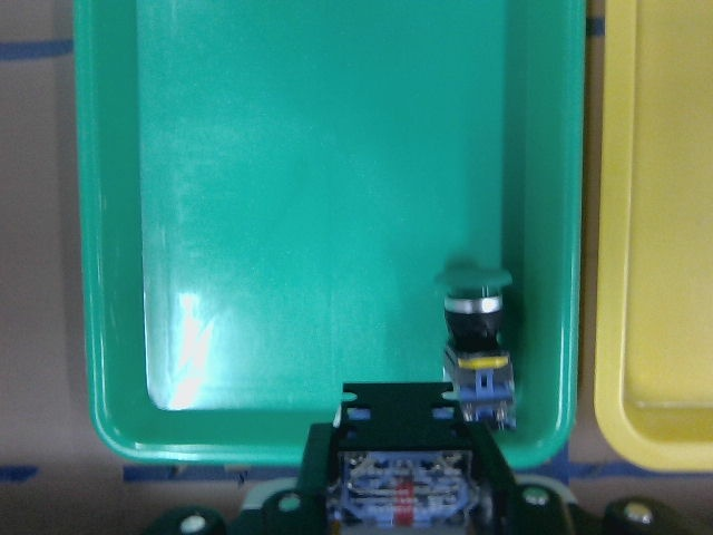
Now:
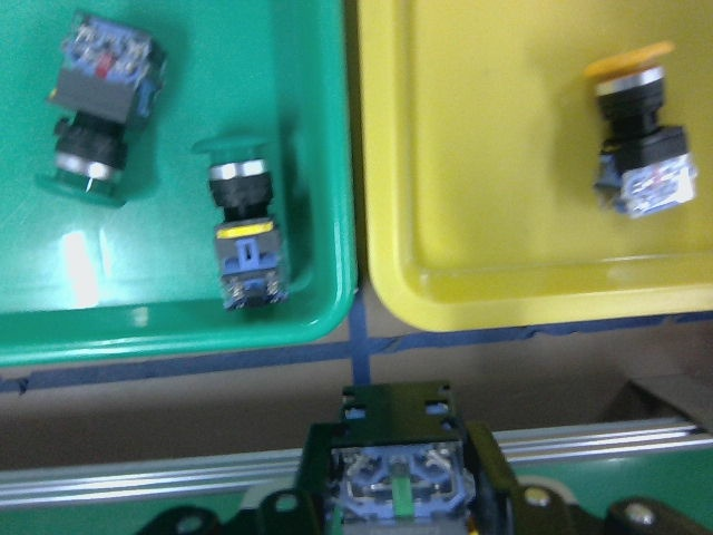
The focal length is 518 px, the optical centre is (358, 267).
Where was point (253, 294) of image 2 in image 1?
[483, 420]
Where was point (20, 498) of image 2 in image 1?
out of view
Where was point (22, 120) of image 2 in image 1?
[277, 242]
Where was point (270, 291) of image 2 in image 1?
[497, 417]
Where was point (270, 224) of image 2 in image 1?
[506, 358]
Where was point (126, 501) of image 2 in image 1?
out of view
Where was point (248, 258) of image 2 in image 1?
[484, 386]
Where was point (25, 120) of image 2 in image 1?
[279, 242]
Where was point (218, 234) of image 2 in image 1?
[459, 363]
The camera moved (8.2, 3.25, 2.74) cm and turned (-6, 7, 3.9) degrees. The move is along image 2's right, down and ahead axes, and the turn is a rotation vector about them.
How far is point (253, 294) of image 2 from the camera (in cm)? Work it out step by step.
In image 1: (483, 420)
Lens distortion: small
With the camera's turn undone = (483, 420) rotated by (6, -7, -3.9) degrees = (423, 354)
Parallax in x = 423 - 253 = 170 px
Pixels from centre = 423 - 358 = 65 px
Depth = (focal length * move right - pixels from centre * move ahead) / parallax = (518 * 8.2 - 65 * 2.74) / 170 = (4247.6 - 178.1) / 170 = 4069.5 / 170 = 23.9 cm
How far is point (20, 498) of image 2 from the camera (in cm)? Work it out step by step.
In image 1: out of view, so can't triangulate
Depth by eye: about 21.4 cm
